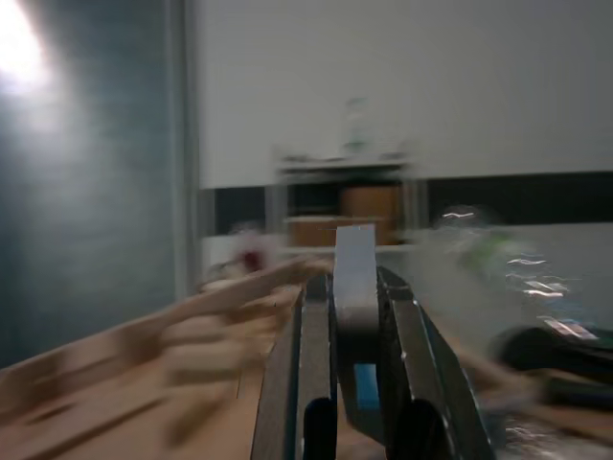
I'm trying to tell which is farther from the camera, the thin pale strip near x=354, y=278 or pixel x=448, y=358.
The thin pale strip near x=354, y=278
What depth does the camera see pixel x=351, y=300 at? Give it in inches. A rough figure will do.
Around 4 in
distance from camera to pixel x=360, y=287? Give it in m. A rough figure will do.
Around 0.09 m
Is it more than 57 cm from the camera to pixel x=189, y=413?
No
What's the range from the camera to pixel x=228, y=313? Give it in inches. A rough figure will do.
Around 16 in
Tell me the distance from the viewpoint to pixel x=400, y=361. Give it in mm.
Around 70 mm
